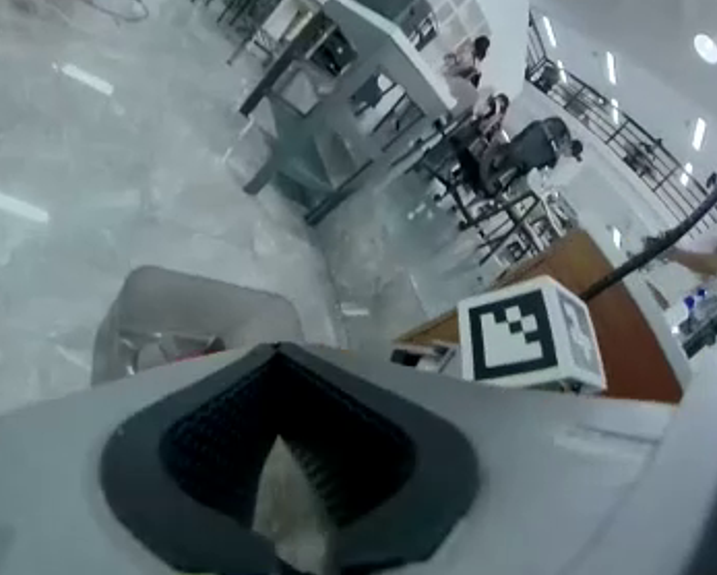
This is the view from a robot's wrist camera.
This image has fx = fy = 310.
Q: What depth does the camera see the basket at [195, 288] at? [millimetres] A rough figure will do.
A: around 527 millimetres
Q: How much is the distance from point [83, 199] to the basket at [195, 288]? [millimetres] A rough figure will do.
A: around 407 millimetres
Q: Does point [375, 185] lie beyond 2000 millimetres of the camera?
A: no
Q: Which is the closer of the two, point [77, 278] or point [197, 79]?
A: point [77, 278]
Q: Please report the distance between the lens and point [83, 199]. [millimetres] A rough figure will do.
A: around 543 millimetres
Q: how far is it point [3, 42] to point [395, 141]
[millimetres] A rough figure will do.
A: around 1468 millimetres
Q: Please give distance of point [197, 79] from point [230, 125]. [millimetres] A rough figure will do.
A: around 351 millimetres
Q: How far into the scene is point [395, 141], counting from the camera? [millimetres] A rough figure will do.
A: around 1122 millimetres
